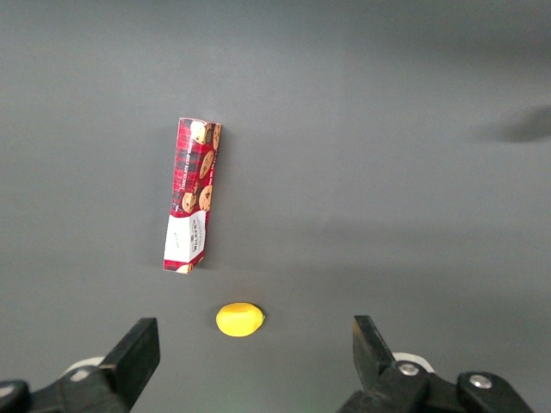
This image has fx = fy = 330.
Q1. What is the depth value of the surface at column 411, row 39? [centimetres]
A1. About 50.8 cm

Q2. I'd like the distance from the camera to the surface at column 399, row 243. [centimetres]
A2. About 58.1 cm

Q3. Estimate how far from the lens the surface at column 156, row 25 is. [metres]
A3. About 0.503 m

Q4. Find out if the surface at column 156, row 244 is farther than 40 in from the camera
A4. Nope

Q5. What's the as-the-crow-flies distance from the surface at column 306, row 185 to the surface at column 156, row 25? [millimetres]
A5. About 338 mm

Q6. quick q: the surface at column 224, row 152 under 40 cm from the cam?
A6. Nope

